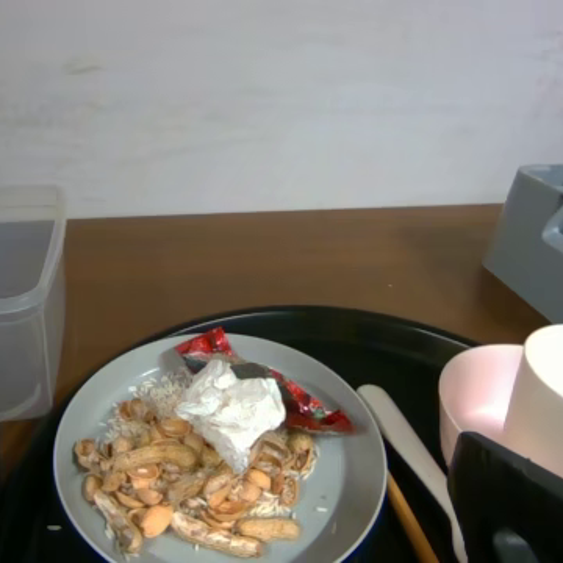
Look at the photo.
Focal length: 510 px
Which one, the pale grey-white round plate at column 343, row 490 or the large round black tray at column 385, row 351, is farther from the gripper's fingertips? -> The large round black tray.
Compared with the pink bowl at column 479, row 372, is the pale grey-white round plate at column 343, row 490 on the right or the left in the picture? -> Left.
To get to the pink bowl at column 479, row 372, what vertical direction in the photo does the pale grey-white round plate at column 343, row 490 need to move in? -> Up.
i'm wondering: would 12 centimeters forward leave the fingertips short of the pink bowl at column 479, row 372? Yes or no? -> Yes.
